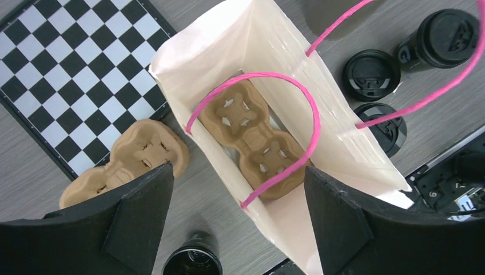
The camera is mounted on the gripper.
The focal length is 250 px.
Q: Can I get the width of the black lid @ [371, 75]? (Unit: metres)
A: Around 0.103 m, I'd say.
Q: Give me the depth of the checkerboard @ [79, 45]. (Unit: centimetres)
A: 43.7 cm from the camera.
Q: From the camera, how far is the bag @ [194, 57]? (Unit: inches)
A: Depth: 8.7 in.
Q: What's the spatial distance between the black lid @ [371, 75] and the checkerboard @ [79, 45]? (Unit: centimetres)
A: It comes to 52.6 cm.
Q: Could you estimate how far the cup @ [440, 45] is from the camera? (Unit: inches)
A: About 14.5 in from the camera.
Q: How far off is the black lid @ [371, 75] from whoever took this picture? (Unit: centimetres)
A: Its depth is about 44.2 cm.
